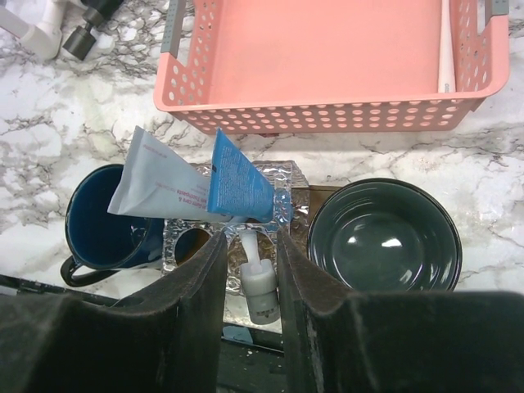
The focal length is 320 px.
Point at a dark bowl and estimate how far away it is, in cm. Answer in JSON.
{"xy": [381, 235], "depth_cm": 27.4}
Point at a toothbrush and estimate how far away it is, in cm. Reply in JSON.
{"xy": [446, 67], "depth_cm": 30.9}
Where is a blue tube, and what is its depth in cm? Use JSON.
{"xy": [241, 191], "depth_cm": 19.1}
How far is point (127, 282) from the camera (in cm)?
37.7
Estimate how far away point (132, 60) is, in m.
0.45
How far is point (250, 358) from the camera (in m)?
0.32
